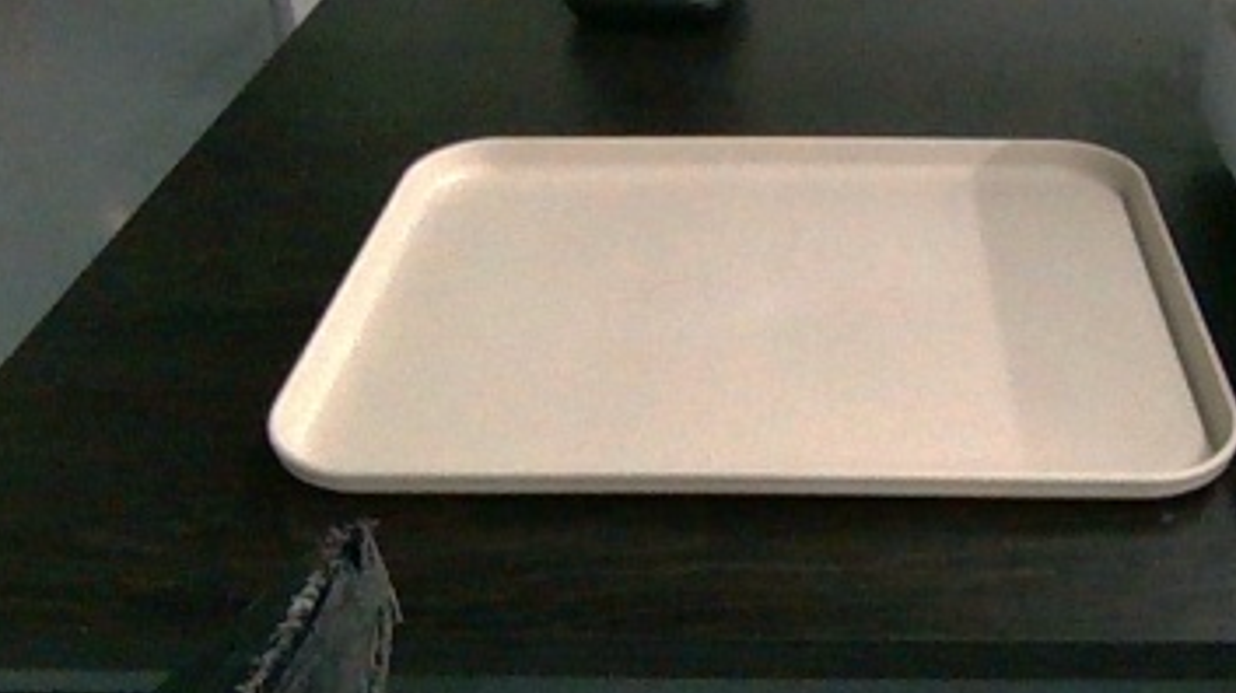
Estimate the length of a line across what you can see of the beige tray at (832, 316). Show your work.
Real size ≈ 30.6 cm
Edge pixels: (328, 312), (1200, 319)
Size in pixels = sqrt((1200 - 328)^2 + (319 - 312)^2) = 872 px
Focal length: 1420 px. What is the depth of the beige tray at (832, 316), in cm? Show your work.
Depth = focal length * real size / size in pixels = 1420 * 30.6 / 872 = 49.8 cm
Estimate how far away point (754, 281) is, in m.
0.535
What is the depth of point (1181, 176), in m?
0.609
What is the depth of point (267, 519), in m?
0.425
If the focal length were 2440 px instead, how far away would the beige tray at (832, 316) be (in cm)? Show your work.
Depth = focal length * real size / size in pixels = 2440 * 30.6 / 872 = 85.6 cm
